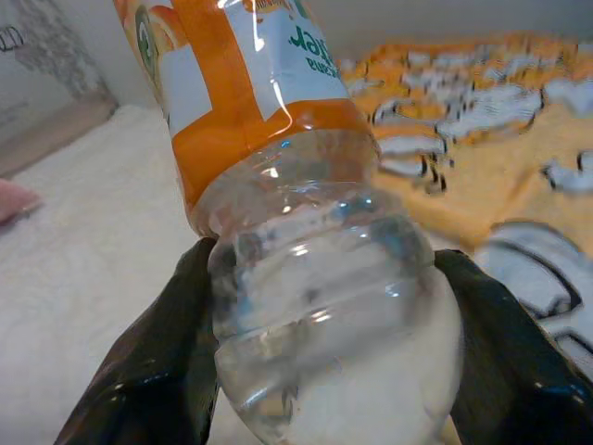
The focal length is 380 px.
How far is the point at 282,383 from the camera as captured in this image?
0.067 m

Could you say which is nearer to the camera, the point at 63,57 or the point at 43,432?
the point at 43,432

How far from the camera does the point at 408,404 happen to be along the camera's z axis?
6.5cm

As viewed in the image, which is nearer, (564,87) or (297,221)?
(297,221)

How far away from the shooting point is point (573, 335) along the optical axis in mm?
278

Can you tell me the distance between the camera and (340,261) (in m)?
0.069

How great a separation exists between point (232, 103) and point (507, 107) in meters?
0.773

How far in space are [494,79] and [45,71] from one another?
123.2 cm

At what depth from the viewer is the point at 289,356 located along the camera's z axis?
6.7cm

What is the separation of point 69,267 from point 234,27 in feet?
1.622

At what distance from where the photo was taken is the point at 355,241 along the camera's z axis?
0.071 meters

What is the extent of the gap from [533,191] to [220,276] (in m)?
0.389

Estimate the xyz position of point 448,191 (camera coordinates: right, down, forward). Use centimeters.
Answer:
(16.6, -3.7, 42.1)

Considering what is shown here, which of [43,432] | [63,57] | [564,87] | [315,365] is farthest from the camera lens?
[63,57]

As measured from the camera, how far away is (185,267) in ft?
0.264

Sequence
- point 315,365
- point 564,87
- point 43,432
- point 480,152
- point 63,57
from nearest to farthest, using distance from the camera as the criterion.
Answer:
point 315,365 < point 43,432 < point 480,152 < point 564,87 < point 63,57

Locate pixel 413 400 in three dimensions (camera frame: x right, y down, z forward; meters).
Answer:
(0.020, 0.030, 0.065)

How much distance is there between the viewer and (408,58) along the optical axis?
1.190 meters

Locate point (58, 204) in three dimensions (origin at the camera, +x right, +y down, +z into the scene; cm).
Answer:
(-42.4, -3.5, 65.6)

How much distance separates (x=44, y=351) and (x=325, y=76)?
41.5 centimetres

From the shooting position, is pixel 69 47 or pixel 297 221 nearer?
pixel 297 221

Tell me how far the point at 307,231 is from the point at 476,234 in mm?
342

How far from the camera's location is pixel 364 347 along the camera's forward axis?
0.216 ft
